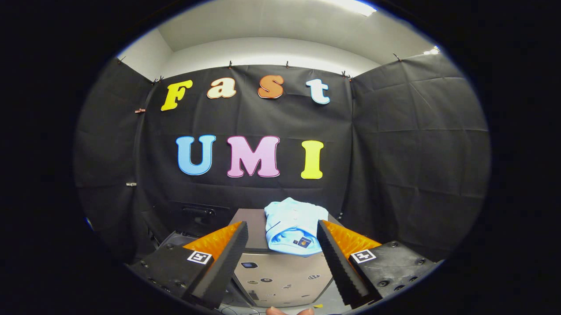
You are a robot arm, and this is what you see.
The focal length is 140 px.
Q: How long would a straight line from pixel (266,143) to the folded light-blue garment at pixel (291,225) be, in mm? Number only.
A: 708
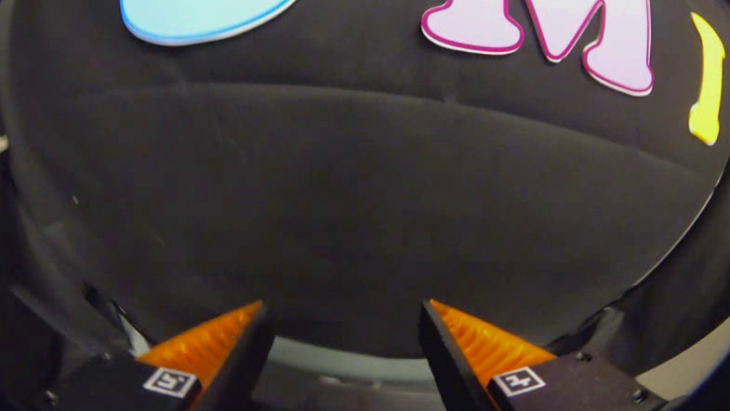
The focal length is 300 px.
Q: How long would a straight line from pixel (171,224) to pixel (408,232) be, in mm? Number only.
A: 390
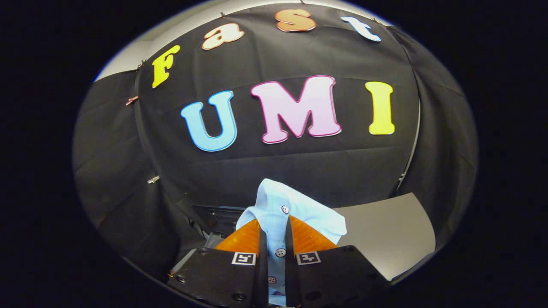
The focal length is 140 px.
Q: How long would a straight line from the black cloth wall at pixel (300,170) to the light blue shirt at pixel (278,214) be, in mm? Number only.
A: 571
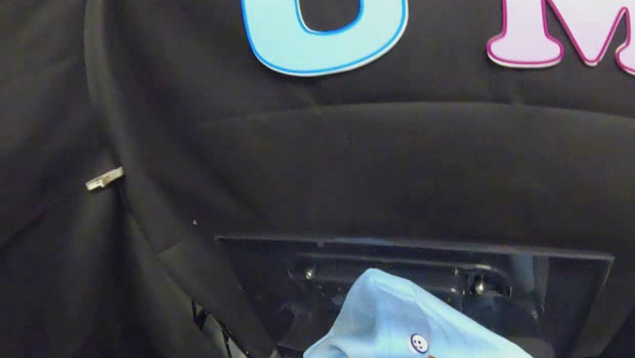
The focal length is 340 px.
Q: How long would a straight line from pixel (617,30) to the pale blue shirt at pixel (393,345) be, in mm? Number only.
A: 570
